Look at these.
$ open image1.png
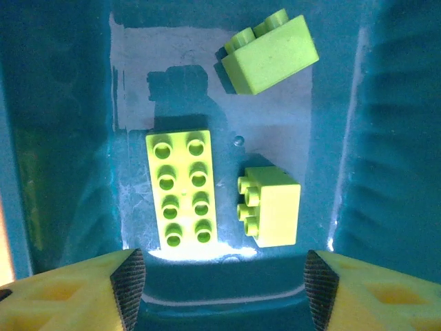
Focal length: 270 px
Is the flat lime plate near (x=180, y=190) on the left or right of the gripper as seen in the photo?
Left, that's it.
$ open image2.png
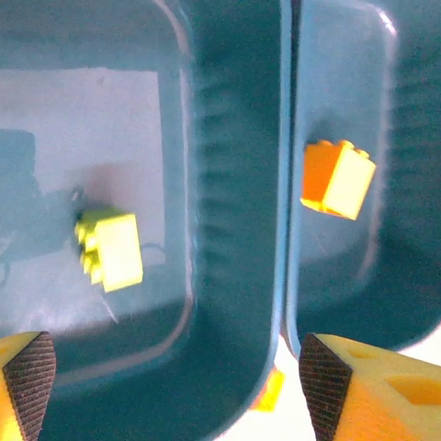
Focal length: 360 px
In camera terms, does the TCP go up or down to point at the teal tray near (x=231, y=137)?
Should be up.
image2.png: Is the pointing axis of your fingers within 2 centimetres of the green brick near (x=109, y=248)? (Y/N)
N
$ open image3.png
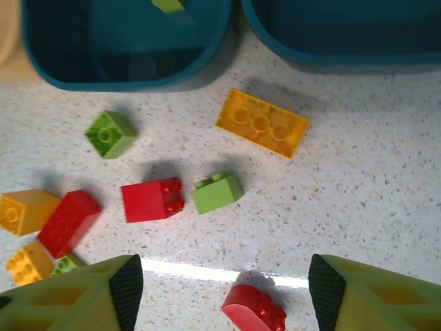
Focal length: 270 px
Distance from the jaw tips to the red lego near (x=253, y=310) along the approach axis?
Something like 6.5 centimetres.
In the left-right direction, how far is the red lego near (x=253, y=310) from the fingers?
I'd say 2.2 centimetres right.
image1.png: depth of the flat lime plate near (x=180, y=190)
It's roughly 13.8 centimetres from the lens.
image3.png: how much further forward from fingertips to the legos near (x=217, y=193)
10.4 centimetres forward.
